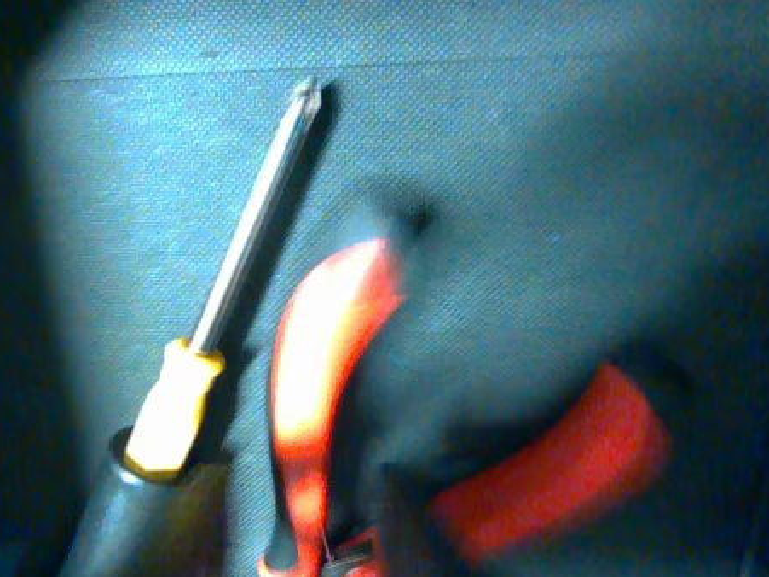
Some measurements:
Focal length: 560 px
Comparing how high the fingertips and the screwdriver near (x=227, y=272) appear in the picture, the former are lower.
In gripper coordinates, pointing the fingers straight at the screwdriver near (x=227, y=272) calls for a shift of 1.4 cm to the left and 3.4 cm up.
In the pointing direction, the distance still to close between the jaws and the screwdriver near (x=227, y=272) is 2.3 cm.
